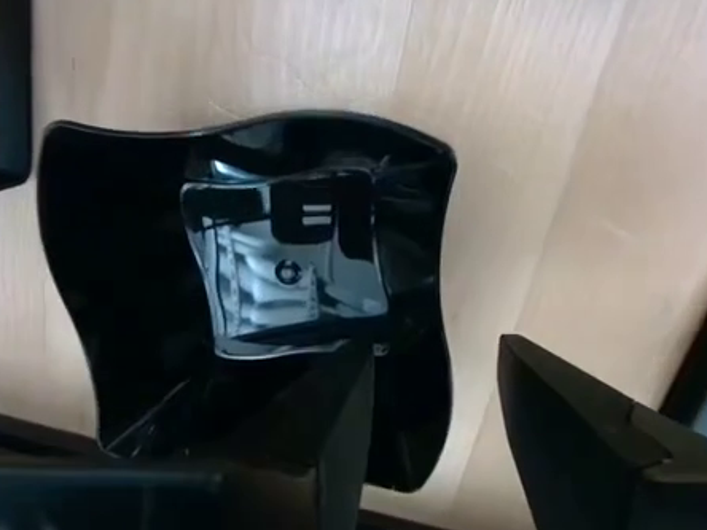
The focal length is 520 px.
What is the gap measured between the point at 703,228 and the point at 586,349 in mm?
42

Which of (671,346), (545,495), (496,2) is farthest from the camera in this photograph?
(671,346)

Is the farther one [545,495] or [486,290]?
[486,290]

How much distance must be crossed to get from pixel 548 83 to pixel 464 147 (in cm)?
2.4

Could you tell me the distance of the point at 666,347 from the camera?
0.443ft

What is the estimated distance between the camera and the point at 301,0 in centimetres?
11.8

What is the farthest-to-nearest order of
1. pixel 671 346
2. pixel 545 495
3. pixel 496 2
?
pixel 671 346
pixel 496 2
pixel 545 495

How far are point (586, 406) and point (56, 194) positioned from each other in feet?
0.347

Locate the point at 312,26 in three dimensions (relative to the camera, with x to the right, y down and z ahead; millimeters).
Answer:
(-9, -55, 120)

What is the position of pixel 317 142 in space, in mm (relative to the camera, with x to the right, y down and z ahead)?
(-7, -26, 108)

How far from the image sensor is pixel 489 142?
0.124 m

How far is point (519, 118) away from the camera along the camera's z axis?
4.76 inches

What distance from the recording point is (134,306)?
0.400 ft

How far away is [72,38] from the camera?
0.415 feet

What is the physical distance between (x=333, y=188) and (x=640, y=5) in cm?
7.8

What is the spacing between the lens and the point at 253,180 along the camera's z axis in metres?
0.114

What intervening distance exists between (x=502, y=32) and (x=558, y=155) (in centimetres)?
3.1

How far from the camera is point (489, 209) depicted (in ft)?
0.423

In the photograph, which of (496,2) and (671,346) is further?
(671,346)

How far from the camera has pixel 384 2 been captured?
4.58 inches

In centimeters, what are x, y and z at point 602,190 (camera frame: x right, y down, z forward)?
(6.1, -1.8, 12.4)

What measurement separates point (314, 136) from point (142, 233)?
45 mm
